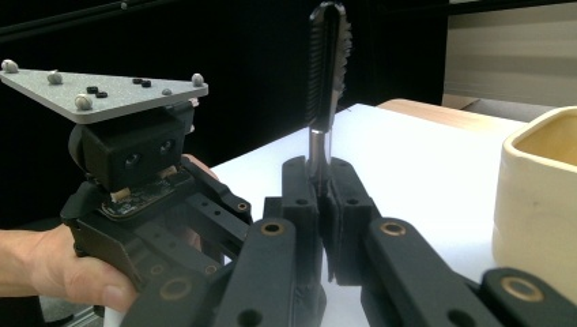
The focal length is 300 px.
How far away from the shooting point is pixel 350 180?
87 millimetres

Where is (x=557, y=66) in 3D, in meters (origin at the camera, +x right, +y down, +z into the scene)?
(1.063, -0.381, 1.161)

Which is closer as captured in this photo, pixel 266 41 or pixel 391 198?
pixel 391 198

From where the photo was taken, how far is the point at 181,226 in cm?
16.7

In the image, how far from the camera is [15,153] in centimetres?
90.5

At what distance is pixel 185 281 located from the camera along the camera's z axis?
54 mm

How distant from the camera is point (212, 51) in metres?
1.086

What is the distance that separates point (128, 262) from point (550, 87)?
1.615 m

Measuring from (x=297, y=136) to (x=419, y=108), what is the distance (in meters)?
0.248

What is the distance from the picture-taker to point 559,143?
21.2 cm

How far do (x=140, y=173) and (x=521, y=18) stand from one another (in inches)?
62.18

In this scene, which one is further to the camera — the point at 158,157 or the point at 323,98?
the point at 158,157

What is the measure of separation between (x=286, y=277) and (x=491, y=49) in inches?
65.85

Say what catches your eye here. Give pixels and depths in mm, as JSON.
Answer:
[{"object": "small black comb brush", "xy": [324, 61], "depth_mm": 75}]

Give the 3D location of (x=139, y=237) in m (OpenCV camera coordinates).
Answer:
(-0.066, 0.034, 0.132)

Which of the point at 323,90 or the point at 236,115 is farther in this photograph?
the point at 236,115

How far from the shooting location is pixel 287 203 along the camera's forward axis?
0.077 meters

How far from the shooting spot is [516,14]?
1.202m
